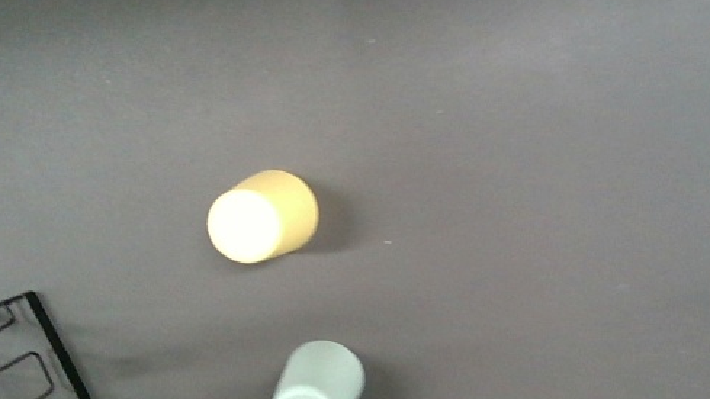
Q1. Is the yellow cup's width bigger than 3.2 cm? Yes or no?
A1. yes

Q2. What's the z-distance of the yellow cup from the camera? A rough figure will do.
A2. 42 cm

